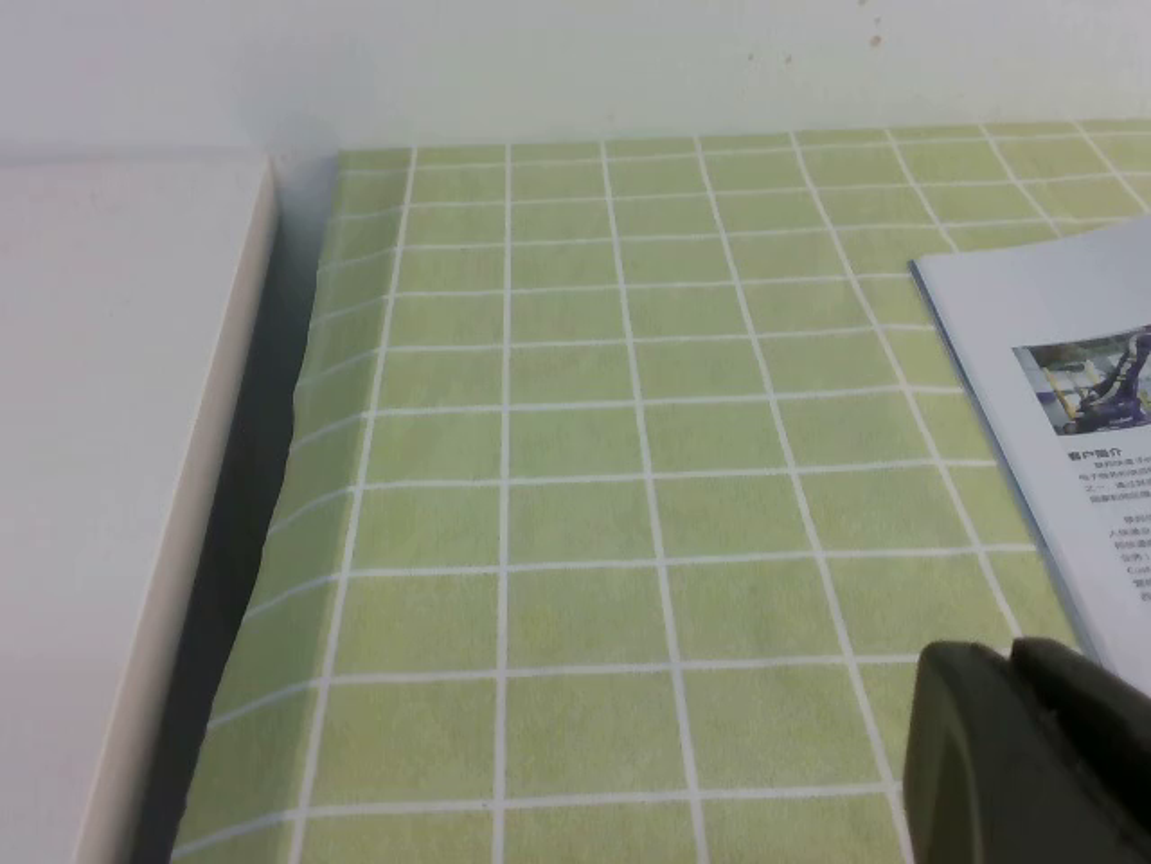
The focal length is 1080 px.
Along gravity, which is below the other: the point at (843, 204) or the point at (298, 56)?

It's the point at (843, 204).

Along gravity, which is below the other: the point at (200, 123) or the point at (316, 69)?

The point at (200, 123) is lower.

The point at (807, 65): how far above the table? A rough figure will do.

Its height is 3 cm.

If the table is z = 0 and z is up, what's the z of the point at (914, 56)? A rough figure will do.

It's 4 cm up.

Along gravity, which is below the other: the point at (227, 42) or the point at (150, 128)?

The point at (150, 128) is lower.

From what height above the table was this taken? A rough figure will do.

It's 25 cm up.

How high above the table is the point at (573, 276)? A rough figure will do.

It's 0 cm up.

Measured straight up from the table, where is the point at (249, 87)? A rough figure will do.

It's 3 cm up.

